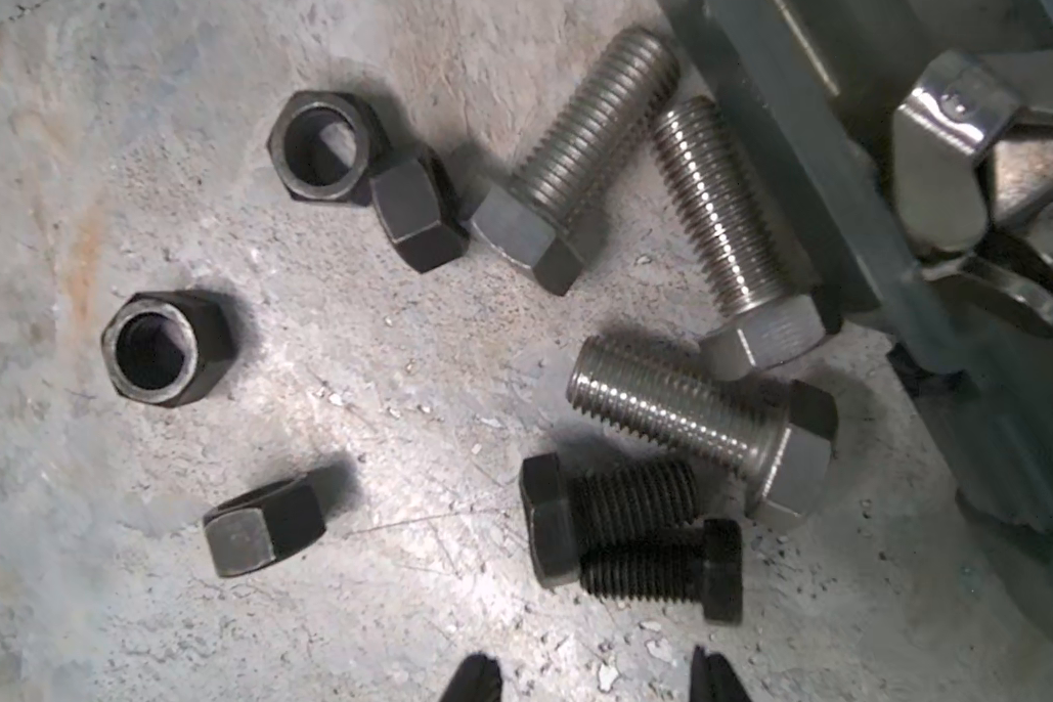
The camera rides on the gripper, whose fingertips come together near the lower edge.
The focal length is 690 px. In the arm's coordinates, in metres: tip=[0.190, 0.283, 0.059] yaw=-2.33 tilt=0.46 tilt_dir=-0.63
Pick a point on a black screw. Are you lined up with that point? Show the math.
Black screw: pixel (667, 570)
Spot straight below the gripper: (590, 570)
Error right in the image ≈ 0.015 m
Error up in the image ≈ 0.000 m
Image right, in the arm's axes = (cos(yaw), sin(yaw)) = (cos(-2.33), sin(-2.33)) = (-0.688, -0.725)
Image up, in the arm's axes = (-sin(yaw), cos(yaw)) = (0.725, -0.688)
Move = error right × image right + error up × image up = 0.015 × (-0.688, -0.725) + 0.000 × (0.725, -0.688) = (-0.010, -0.011) m
Target = tip + move = (0.190, 0.283) + (-0.010, -0.011) = (0.180, 0.272) m
Distance to move = √((-0.010)² + (-0.011)²) = 0.015 m
Lined up (within 0.02 m)? 0.015 < 0.02, so yes
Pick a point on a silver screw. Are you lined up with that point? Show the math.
Silver screw: pixel (777, 326)
Spot straight below the gripper: (590, 570)
Error right in the image ≈ 0.033 m
Error up in the image ≈ 0.045 m
Image right, in the arm's axes = (cos(yaw), sin(yaw)) = (cos(-2.33), sin(-2.33)) = (-0.688, -0.725)
Image up, in the arm's axes = (-sin(yaw), cos(yaw)) = (0.725, -0.688)
Move = error right × image right + error up × image up = 0.033 × (-0.688, -0.725) + 0.045 × (0.725, -0.688) = (0.010, -0.055) m
Target = tip + move = (0.190, 0.283) + (0.010, -0.055) = (0.200, 0.228) m
Distance to move = √(0.010² + (-0.055)²) = 0.056 m
Lined up (within 0.02 m)? 0.056 ≥ 0.02, so no
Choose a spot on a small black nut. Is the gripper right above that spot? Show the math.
Small black nut: pixel (265, 523)
Spot straight below the gripper: (590, 570)
Error right in the image ≈ -0.061 m
Error up in the image ≈ 0.011 m
Image right, in the arm's axes = (cos(yaw), sin(yaw)) = (cos(-2.33), sin(-2.33)) = (-0.688, -0.725)
Image up, in the arm's axes = (-sin(yaw), cos(yaw)) = (0.725, -0.688)
Move = error right × image right + error up × image up = -0.061 × (-0.688, -0.725) + 0.011 × (0.725, -0.688) = (0.050, 0.037) m
Target = tip + move = (0.190, 0.283) + (0.050, 0.037) = (0.240, 0.320) m
Distance to move = √(0.050² + 0.037²) = 0.062 m
Lined up (within 0.02 m)? 0.062 ≥ 0.02, so no
